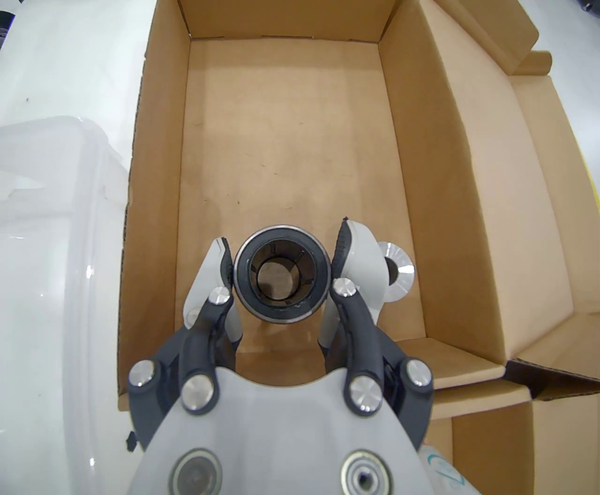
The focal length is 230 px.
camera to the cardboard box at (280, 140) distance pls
Approx. 0.207m
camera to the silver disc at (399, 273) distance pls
Approx. 0.138m
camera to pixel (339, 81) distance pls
Approx. 0.222m
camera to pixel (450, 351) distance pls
Approx. 0.145m
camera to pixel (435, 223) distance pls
Approx. 0.170m
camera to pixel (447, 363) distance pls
Approx. 0.129m
